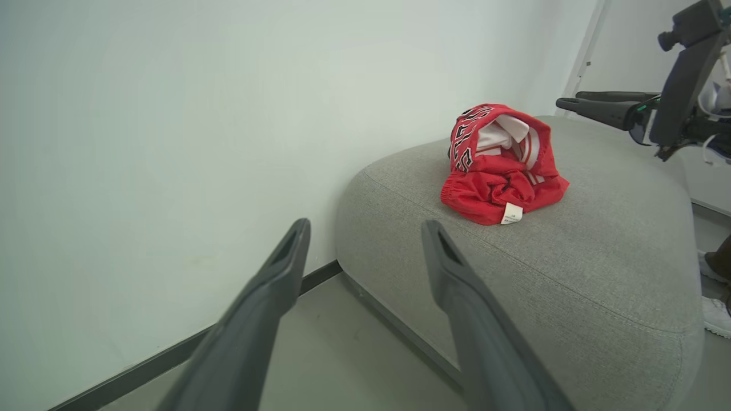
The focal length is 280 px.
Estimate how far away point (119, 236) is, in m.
0.360
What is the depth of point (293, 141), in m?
0.490
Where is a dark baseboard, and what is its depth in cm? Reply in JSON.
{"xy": [156, 366], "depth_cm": 48.4}
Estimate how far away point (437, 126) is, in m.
0.797
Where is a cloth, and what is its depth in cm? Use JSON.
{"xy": [501, 153], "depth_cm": 40.6}
